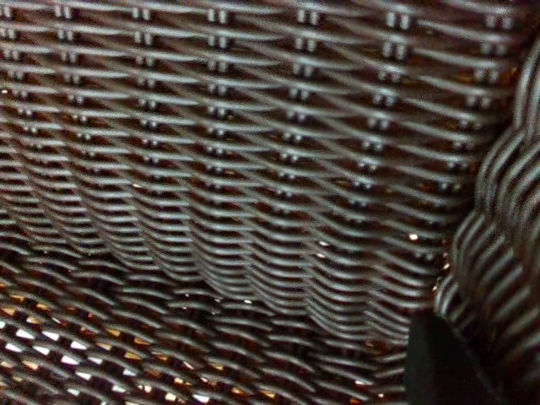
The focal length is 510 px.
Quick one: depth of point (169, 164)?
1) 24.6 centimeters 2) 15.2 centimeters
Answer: 2
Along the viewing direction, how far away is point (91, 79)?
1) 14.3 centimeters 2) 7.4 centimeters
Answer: 1
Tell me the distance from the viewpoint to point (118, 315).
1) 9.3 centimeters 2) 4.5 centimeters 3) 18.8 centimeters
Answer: 3
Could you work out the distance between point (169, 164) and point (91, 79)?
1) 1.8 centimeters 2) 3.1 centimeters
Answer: 2
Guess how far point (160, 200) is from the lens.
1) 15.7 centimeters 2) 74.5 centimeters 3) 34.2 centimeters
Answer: 1
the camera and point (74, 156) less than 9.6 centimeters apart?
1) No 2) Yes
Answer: 1
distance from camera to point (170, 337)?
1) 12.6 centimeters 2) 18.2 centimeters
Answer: 2
